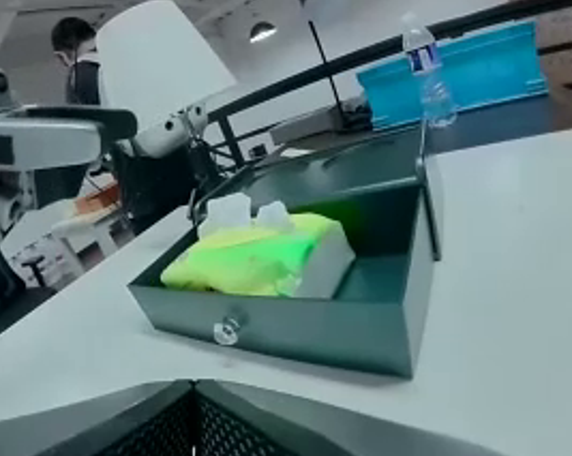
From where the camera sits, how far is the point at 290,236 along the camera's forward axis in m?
0.234

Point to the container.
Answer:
(341, 320)

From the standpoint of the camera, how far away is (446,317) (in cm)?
21.3

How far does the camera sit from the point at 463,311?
21.2cm

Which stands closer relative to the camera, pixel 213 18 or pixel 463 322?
pixel 463 322

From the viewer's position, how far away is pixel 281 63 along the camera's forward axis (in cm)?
481.8

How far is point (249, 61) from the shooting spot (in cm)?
500.5

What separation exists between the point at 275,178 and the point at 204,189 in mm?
204

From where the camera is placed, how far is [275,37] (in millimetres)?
4710

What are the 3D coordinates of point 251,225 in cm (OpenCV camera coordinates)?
(-2.7, -0.2, 26.0)

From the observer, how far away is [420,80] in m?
0.634

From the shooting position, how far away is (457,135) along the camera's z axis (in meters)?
0.560

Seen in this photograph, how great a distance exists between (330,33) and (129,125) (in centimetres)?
546.0

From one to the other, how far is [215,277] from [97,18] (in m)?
5.325

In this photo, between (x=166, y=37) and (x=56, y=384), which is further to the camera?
(x=166, y=37)

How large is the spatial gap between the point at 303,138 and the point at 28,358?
1.016 m

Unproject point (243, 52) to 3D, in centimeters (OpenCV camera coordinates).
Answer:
(-59.1, -291.1, 498.0)

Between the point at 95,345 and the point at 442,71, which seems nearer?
the point at 95,345
